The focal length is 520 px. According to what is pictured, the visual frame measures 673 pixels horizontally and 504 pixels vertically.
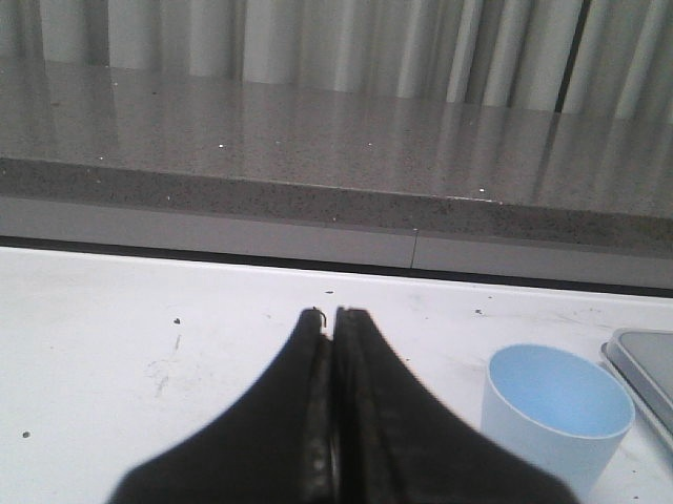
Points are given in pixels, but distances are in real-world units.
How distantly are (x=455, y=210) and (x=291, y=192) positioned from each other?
167mm

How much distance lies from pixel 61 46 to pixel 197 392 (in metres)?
0.97

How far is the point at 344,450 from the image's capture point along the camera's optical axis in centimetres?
8.1

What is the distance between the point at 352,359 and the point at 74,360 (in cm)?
36.3

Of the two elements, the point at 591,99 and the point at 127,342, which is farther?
the point at 591,99

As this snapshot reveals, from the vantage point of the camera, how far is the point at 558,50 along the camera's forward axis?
1.06m

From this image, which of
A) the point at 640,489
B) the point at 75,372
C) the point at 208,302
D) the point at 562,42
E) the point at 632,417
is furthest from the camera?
the point at 562,42

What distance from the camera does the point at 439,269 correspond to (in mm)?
560

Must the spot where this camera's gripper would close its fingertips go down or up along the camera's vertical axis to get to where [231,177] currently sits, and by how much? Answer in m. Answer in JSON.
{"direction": "up", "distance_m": 0.085}

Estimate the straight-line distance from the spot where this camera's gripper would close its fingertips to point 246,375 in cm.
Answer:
29.0

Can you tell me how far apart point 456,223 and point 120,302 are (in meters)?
0.33

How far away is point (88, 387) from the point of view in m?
0.36

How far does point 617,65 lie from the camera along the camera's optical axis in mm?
1091

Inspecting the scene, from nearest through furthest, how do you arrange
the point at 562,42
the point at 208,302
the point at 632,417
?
1. the point at 632,417
2. the point at 208,302
3. the point at 562,42

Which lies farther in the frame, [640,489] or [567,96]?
[567,96]

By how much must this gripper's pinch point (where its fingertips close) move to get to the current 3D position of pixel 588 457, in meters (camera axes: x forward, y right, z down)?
(0.144, 0.125, 0.080)

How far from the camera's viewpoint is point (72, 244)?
54.3cm

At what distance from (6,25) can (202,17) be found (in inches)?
15.79

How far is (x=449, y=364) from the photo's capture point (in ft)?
1.40

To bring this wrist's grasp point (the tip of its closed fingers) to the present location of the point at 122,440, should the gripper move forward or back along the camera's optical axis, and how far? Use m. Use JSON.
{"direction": "forward", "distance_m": 0.207}

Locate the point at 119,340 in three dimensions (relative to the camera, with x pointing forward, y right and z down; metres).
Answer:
(0.412, -0.172, 0.087)

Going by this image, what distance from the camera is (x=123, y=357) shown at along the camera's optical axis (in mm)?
394

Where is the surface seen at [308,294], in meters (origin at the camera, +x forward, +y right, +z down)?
(0.504, -0.028, 0.062)

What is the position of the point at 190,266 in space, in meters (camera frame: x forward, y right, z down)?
(0.532, -0.150, 0.036)

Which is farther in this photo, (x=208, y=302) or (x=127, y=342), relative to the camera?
(x=208, y=302)

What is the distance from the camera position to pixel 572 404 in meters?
0.31

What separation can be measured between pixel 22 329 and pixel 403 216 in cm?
34.8
